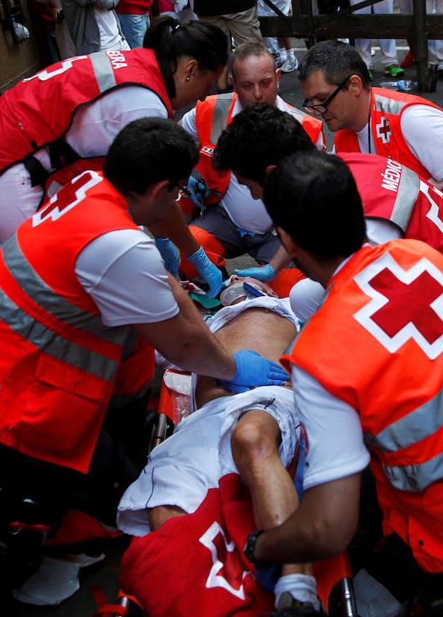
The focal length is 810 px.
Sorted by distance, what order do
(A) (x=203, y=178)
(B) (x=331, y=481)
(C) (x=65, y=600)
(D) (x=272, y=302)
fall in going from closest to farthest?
(B) (x=331, y=481)
(C) (x=65, y=600)
(D) (x=272, y=302)
(A) (x=203, y=178)

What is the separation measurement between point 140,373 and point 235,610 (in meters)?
1.21

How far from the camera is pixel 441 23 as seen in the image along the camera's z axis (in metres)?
7.57

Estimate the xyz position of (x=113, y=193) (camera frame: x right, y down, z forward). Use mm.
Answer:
(-320, -338, 2392)

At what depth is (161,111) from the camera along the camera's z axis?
10.0 ft

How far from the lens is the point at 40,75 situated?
318 cm

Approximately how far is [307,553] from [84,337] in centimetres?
95

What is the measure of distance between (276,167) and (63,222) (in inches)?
26.9

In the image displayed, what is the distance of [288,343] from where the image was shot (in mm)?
3093

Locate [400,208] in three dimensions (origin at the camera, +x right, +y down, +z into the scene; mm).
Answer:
(542, -302, 2444)

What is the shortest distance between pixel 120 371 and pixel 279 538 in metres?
1.28

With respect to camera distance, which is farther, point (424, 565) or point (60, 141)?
point (60, 141)

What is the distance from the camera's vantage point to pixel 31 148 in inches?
122

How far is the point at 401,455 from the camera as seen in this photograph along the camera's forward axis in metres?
1.83

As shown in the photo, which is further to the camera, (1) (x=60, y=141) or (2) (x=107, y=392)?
(1) (x=60, y=141)

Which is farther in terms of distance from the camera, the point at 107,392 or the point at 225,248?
the point at 225,248

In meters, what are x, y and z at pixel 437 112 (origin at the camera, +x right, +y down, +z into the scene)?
(0.83, -0.75, 3.08)

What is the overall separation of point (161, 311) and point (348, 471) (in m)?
0.84

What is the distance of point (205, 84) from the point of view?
3.21 m

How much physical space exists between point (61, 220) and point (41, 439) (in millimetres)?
645

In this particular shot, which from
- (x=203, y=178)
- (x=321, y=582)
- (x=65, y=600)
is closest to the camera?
(x=321, y=582)

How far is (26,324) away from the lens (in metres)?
2.32

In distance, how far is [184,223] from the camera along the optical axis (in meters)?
3.55
